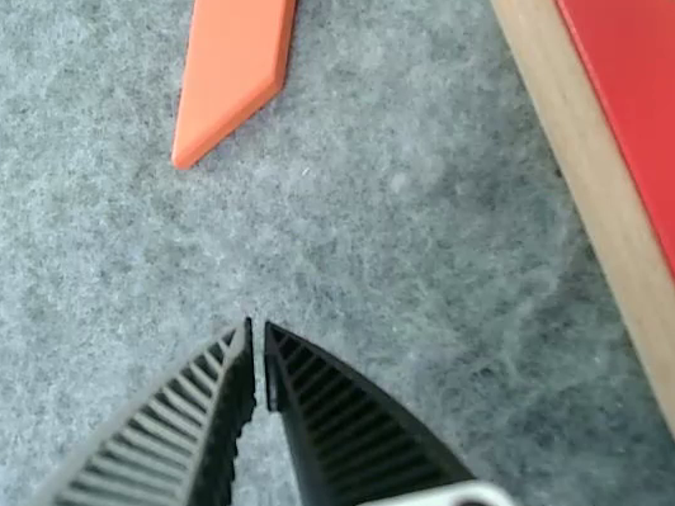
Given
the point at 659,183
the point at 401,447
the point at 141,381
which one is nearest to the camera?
the point at 401,447

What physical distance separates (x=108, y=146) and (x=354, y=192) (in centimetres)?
7.2

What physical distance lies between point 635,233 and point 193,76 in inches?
4.30

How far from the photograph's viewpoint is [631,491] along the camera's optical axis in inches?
4.93

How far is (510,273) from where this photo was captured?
5.23 inches

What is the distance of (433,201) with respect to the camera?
138mm

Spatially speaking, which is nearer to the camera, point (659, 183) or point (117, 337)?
point (659, 183)

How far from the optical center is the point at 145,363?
0.503ft

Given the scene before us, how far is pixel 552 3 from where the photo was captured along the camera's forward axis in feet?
0.417

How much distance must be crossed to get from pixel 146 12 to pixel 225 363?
0.339 ft

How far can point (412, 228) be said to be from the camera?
138mm

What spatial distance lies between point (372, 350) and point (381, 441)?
0.045 m

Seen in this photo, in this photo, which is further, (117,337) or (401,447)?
(117,337)

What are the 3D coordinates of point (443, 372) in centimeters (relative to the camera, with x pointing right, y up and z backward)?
(2.5, -2.8, -13.5)

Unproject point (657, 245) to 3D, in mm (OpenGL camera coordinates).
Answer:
(64, 1, -119)

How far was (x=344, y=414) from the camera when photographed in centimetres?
10.2

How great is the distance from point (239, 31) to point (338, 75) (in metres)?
0.027

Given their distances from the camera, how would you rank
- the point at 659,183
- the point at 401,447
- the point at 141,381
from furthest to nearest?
the point at 141,381 > the point at 659,183 > the point at 401,447

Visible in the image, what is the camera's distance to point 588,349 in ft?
0.422

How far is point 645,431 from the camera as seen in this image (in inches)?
4.93

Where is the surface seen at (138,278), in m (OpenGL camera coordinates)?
(-0.054, -0.007, -0.155)

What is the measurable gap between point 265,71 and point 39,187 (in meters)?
0.077

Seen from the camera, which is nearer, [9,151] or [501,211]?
[501,211]
